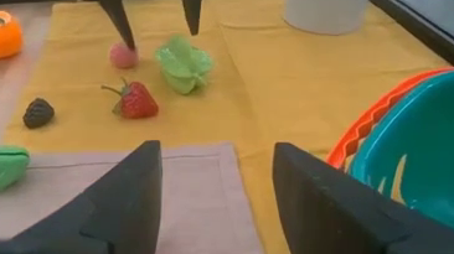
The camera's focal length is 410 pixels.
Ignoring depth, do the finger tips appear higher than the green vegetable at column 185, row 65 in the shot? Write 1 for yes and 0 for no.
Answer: 0
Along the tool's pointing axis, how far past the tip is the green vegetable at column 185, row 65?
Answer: around 27.6 centimetres
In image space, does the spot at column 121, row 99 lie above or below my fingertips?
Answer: above
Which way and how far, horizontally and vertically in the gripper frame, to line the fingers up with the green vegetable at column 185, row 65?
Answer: left by 0.4 centimetres and down by 4.3 centimetres
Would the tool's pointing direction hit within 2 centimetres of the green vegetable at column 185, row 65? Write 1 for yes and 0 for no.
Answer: 0
